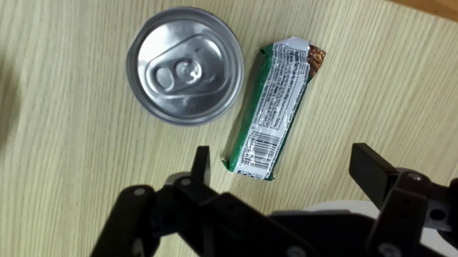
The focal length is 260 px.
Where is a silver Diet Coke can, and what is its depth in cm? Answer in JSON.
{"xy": [185, 60], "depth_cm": 11.8}
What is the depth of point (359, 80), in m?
0.23
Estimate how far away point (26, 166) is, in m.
0.24
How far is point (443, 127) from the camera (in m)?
0.26
